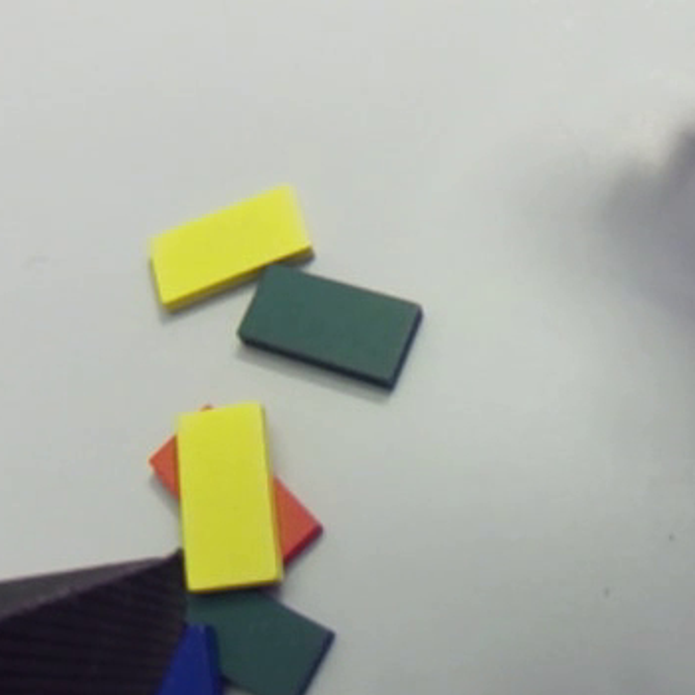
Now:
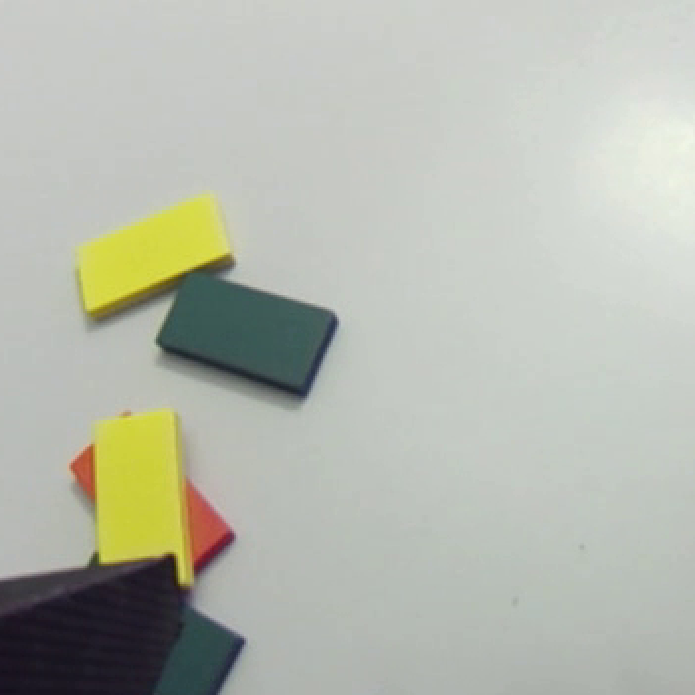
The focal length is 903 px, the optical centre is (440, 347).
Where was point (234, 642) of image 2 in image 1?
[325, 637]
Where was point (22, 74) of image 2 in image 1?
[83, 65]
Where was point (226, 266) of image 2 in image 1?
[307, 258]
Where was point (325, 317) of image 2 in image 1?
[411, 310]
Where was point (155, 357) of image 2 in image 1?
[236, 350]
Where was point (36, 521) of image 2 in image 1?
[114, 518]
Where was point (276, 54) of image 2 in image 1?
[347, 48]
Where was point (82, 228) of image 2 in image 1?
[153, 220]
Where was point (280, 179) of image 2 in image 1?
[357, 172]
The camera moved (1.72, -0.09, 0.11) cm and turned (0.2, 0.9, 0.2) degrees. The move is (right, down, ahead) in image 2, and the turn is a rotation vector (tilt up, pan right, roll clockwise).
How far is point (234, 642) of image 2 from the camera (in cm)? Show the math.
In image 1: (325, 637)
Lens distortion: too large to triangulate
Depth ~ 18.7 cm
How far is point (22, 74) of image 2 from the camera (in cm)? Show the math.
In image 1: (83, 65)
Lens distortion: too large to triangulate
Depth ~ 26.9 cm
